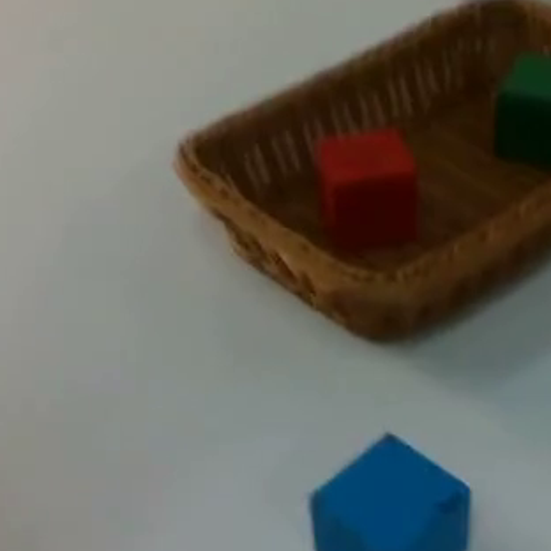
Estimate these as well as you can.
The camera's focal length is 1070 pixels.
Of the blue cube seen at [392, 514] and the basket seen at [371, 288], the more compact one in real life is the blue cube.
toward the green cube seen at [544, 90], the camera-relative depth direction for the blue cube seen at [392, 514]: farther
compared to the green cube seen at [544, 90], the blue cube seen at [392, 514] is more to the left in this shot.
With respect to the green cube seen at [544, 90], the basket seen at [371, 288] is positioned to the left in the frame.
